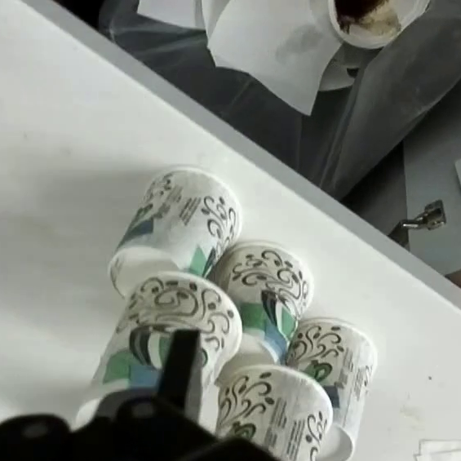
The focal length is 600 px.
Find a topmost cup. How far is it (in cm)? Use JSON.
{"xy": [186, 225], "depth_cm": 43.4}
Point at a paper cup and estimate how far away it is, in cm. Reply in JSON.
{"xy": [272, 406], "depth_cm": 40.8}
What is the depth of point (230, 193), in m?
0.491
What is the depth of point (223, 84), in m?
0.841
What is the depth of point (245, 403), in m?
0.414
